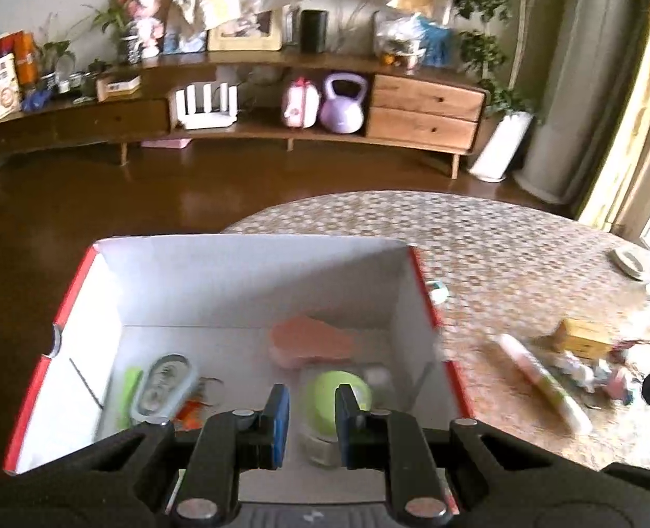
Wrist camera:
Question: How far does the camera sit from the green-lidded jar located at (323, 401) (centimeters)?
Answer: 23.8 cm from the camera.

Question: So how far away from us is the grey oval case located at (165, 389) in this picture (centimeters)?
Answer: Its depth is about 29.0 cm.

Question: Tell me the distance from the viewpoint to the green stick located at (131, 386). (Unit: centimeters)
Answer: 31.0 cm.

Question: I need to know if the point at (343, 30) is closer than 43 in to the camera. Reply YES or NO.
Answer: NO

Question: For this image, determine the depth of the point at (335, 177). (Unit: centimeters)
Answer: The point at (335, 177) sits about 168.8 cm away.

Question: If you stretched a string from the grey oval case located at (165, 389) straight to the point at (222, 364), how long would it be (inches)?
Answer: Somewhere around 2.5 in.

